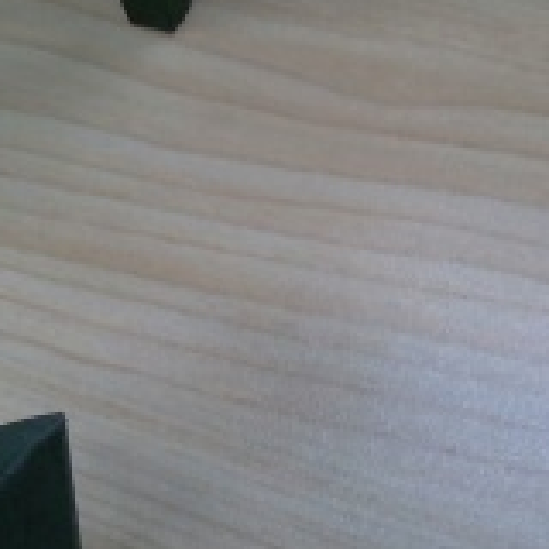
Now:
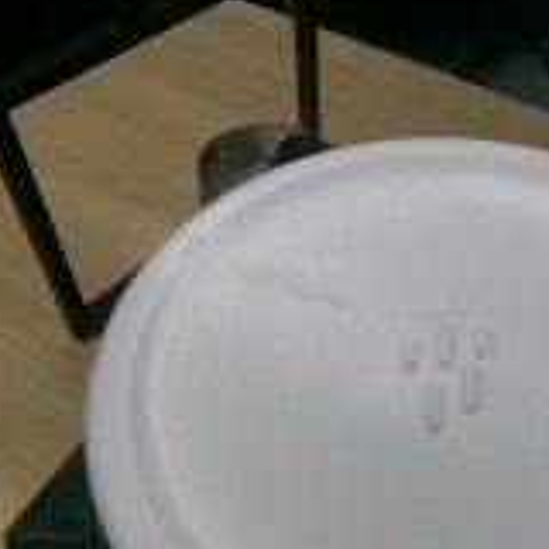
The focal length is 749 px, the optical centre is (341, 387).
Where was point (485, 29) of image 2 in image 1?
out of view
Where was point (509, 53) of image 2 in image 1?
out of view
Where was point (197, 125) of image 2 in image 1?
out of view
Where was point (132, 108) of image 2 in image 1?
out of view
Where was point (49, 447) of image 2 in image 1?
out of view
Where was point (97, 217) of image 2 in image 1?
out of view
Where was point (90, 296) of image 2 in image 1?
out of view
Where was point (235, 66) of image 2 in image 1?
out of view
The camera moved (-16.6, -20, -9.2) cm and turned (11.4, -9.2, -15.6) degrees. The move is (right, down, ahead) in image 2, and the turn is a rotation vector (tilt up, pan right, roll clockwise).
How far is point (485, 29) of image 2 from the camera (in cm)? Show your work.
In image 1: out of view, so can't triangulate
Depth by eye: about 170.2 cm
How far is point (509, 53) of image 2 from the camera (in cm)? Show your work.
In image 1: out of view, so can't triangulate
Depth by eye: about 183.2 cm
